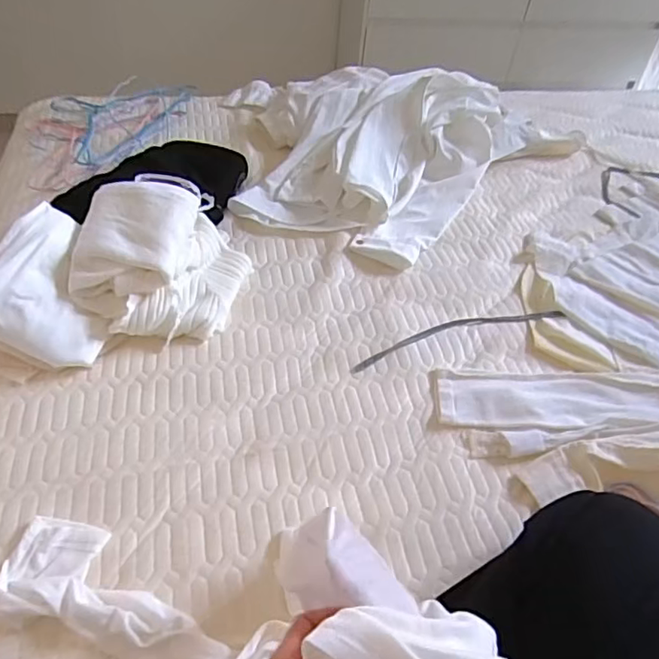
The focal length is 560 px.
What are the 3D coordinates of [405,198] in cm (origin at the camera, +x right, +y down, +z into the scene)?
(13.7, -23.7, 101.1)

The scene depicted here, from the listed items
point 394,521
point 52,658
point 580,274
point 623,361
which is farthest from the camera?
point 580,274

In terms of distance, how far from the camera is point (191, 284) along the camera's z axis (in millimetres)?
790

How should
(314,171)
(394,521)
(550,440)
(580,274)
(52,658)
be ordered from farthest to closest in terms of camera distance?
(314,171) → (580,274) → (550,440) → (394,521) → (52,658)

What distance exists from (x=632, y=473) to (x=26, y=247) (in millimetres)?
791

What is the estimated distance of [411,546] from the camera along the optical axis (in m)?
0.599

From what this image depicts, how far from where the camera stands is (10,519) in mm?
588

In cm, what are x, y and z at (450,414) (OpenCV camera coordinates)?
(15.5, 10.8, 71.4)

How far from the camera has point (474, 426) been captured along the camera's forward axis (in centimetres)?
70.4

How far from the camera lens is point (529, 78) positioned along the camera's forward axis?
209.8cm

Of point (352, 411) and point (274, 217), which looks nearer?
point (352, 411)

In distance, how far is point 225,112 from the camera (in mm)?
1236

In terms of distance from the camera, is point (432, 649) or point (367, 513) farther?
point (367, 513)

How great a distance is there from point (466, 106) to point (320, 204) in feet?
1.319

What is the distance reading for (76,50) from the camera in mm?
2278

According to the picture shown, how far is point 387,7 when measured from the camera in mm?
2081

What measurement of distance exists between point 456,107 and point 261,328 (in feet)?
2.133

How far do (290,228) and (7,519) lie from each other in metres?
0.596

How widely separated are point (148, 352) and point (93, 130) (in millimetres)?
605

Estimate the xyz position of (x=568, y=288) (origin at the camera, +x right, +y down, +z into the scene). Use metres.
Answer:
(0.377, -0.065, 0.883)

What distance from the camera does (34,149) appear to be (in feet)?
3.554

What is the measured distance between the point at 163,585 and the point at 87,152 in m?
0.835

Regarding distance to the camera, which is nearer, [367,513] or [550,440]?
[367,513]
